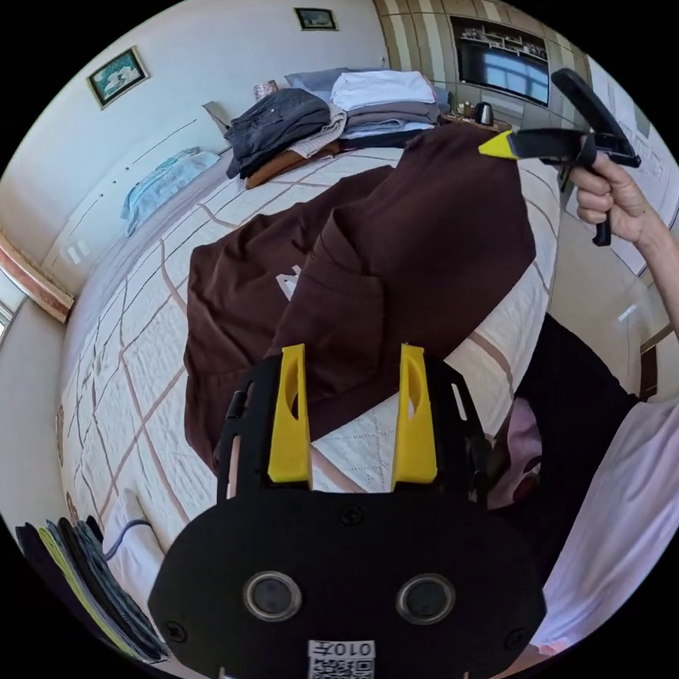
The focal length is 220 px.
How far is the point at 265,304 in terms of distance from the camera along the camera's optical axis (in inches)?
9.49

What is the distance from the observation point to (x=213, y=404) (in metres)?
0.205

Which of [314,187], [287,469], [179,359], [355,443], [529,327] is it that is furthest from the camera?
[314,187]

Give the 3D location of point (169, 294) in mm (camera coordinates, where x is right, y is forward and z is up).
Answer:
(-339, 348, 93)

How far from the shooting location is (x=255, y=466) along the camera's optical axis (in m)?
0.061

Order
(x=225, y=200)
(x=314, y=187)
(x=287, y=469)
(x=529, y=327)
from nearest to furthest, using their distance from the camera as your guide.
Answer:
1. (x=287, y=469)
2. (x=529, y=327)
3. (x=314, y=187)
4. (x=225, y=200)

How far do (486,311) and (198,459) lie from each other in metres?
0.354

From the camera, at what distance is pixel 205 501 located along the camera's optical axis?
0.163 m

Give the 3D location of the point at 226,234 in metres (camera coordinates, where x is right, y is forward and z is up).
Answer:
(-0.228, 0.374, 0.213)

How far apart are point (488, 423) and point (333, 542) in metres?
0.204

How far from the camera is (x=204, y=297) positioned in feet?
0.953

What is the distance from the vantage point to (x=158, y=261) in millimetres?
453

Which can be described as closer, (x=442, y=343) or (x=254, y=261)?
(x=442, y=343)

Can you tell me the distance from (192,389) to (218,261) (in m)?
0.209

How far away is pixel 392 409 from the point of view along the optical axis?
17.6cm

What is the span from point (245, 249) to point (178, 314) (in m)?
0.162

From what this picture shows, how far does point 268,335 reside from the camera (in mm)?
230

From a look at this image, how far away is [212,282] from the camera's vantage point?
30.1 cm

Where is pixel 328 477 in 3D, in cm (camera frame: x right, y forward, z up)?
(-0.9, 16.1, -11.7)

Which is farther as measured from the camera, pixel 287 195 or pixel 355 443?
pixel 287 195

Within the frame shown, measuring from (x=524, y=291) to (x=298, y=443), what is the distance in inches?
11.85

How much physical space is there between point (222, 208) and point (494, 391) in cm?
70.8

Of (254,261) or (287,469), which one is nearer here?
(287,469)
